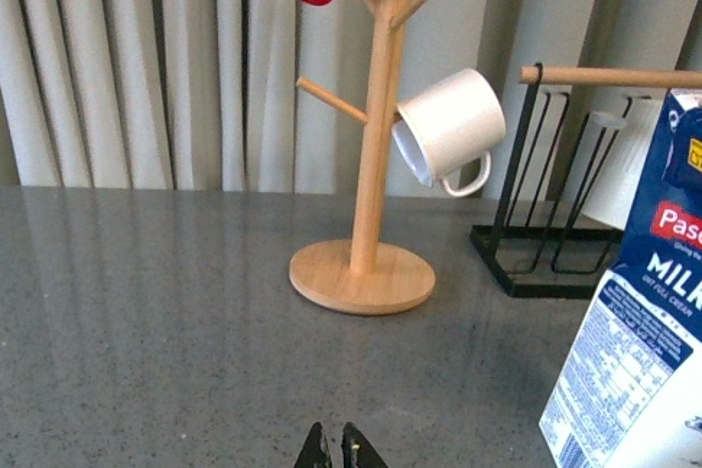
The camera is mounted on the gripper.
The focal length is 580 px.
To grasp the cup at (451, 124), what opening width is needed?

Around 8.1 cm

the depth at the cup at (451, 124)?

Around 42.6 cm

